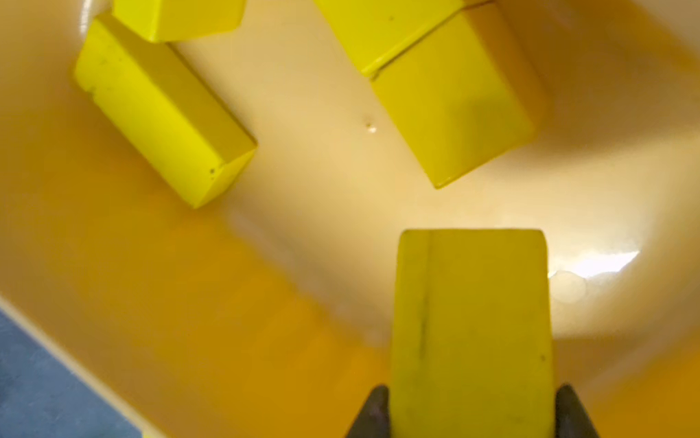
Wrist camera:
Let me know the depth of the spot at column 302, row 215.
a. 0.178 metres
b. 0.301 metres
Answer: a
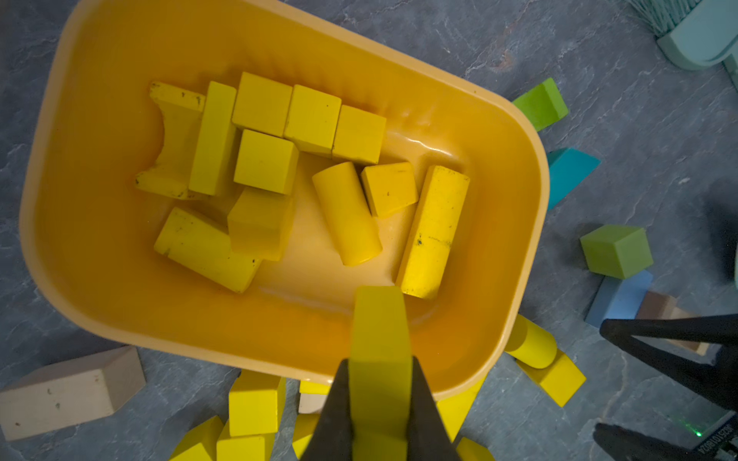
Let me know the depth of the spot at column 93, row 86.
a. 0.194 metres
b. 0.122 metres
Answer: b
